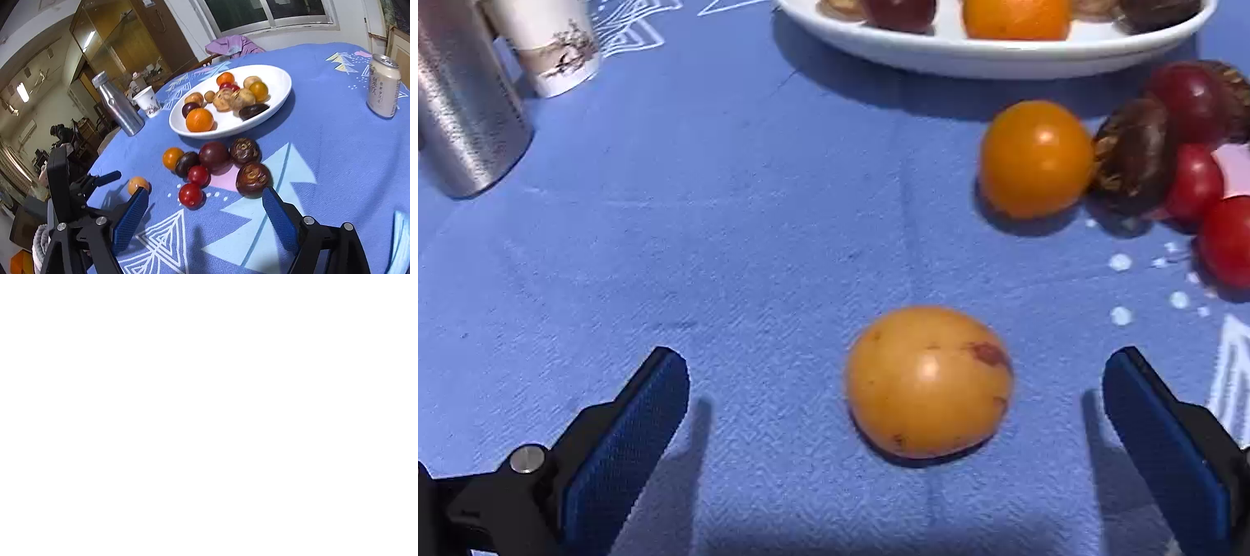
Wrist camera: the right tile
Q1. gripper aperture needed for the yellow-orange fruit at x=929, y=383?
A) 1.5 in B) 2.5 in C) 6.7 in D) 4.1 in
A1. A) 1.5 in

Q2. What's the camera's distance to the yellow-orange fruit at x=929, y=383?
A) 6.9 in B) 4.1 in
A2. B) 4.1 in

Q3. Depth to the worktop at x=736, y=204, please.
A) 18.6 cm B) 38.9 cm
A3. A) 18.6 cm

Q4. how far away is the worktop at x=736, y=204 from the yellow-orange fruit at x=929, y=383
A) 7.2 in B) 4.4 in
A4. B) 4.4 in

